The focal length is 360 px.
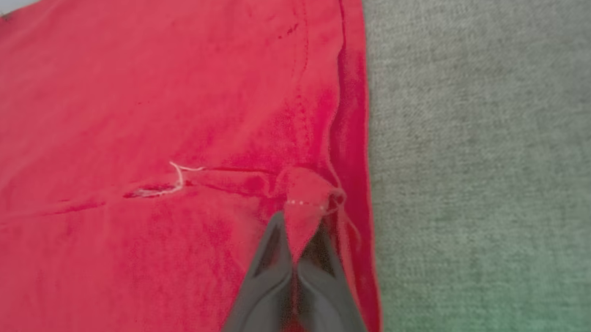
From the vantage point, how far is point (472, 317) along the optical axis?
0.079 meters

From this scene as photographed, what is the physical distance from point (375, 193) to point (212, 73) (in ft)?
0.268

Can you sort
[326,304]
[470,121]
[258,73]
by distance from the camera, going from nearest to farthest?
[326,304]
[470,121]
[258,73]

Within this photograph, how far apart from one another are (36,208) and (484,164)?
170mm

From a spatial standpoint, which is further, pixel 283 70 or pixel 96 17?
pixel 96 17

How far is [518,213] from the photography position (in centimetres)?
8.4

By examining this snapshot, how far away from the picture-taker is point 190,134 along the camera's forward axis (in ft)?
0.441

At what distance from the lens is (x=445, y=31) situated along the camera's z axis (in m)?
0.110

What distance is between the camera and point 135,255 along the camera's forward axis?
0.401 feet

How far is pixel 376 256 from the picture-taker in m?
0.092

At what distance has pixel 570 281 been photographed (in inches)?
2.96

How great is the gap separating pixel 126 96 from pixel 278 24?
0.241 feet

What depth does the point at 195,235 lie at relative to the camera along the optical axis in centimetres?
11.5

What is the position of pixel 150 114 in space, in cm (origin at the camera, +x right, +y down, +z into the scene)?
(-5.9, -2.1, 14.8)

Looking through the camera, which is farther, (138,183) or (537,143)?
(138,183)

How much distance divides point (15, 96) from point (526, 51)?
0.237 meters

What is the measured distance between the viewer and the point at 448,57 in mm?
106

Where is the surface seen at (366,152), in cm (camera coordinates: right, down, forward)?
(2.0, -0.4, 10.4)

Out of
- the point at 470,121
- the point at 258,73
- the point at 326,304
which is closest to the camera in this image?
the point at 326,304

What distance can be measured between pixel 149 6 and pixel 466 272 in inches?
6.92

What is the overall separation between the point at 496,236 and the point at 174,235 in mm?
94

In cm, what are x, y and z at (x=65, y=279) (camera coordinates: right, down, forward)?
(-8.5, 4.2, 13.1)
